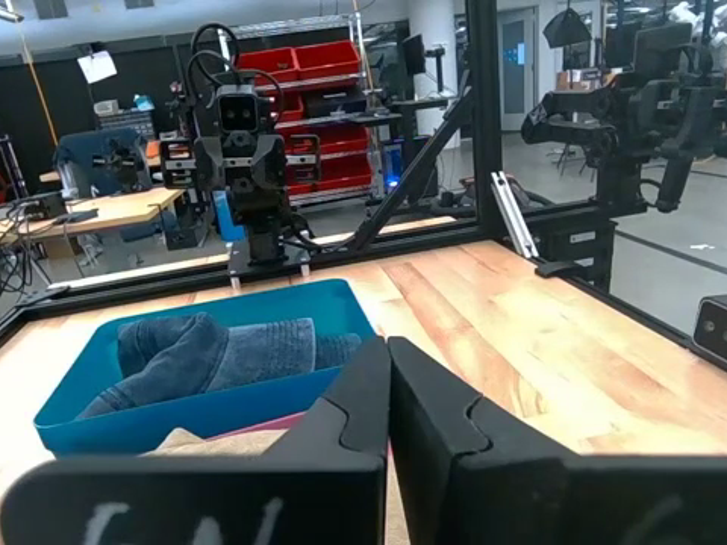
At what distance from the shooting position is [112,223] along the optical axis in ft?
6.320

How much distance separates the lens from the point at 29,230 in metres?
1.963

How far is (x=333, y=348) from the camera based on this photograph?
1.384 feet

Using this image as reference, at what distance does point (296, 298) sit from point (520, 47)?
3882 mm

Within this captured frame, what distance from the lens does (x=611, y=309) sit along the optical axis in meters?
0.548

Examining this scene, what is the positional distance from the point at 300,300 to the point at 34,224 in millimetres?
2077

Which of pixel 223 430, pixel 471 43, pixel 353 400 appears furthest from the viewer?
pixel 471 43

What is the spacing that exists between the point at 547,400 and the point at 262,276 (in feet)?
1.581

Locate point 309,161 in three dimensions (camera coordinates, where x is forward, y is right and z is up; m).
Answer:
(0.594, -0.066, 0.135)

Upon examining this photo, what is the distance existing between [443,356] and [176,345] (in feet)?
0.835

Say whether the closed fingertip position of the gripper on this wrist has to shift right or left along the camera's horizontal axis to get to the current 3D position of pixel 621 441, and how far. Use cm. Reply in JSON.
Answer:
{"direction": "right", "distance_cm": 18.7}

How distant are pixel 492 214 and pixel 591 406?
0.446 meters

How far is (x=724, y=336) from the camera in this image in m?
0.410

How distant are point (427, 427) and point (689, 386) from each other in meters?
0.444

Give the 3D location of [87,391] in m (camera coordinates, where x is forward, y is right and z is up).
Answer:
(0.410, -0.239, -0.103)

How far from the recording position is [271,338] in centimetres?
41.9

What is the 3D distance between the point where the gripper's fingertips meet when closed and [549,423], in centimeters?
33.1

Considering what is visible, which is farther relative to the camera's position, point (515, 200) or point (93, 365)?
point (515, 200)

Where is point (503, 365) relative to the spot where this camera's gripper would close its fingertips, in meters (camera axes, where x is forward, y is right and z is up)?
(0.359, 0.126, -0.068)

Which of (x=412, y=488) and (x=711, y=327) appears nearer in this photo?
(x=412, y=488)

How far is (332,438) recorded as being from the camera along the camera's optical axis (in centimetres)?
6.3

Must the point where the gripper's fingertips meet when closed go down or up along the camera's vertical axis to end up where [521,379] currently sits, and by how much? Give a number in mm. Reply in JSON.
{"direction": "down", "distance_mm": 76}

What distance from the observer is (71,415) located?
1.229ft

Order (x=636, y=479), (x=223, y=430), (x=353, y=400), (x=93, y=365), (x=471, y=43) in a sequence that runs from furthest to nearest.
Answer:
(x=471, y=43) → (x=93, y=365) → (x=223, y=430) → (x=353, y=400) → (x=636, y=479)

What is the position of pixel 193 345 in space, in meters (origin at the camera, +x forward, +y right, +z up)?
(0.391, -0.139, -0.060)

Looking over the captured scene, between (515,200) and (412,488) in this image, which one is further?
(515,200)

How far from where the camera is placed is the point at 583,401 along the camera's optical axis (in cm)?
41.4
